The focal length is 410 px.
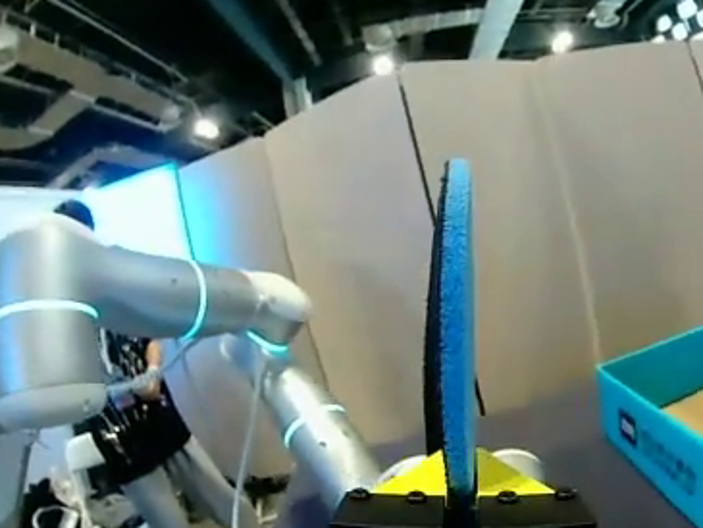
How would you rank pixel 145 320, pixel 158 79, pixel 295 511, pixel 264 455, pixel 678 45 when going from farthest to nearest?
1. pixel 158 79
2. pixel 264 455
3. pixel 678 45
4. pixel 295 511
5. pixel 145 320

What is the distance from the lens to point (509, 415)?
2.598ft

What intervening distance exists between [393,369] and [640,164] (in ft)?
4.824

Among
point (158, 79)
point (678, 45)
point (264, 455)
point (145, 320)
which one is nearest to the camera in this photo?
point (145, 320)

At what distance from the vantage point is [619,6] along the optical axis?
13.905ft

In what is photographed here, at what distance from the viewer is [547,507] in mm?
69

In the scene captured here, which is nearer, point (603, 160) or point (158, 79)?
point (603, 160)

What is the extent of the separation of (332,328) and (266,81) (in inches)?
214.65

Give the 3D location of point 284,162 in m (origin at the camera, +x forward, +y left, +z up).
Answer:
(1.921, 0.343, 0.485)

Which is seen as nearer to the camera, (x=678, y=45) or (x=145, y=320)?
(x=145, y=320)

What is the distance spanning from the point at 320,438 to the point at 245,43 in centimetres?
568.1

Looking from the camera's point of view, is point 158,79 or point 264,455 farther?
point 158,79

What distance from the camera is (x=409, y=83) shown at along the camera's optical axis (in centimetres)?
152.2

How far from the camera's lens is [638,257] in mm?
1488

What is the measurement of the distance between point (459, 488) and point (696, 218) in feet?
6.460

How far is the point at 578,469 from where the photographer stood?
521 millimetres

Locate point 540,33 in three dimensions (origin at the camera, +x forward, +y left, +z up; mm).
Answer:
(5259, -2714, 3815)

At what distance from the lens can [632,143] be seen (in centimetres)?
143.1

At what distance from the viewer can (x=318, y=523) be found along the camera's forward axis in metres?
0.622

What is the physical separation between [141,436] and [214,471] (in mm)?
347

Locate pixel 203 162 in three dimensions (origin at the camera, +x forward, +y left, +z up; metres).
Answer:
(1.997, 0.801, 0.527)

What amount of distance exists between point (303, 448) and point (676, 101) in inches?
77.52

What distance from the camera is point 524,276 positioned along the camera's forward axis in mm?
1608
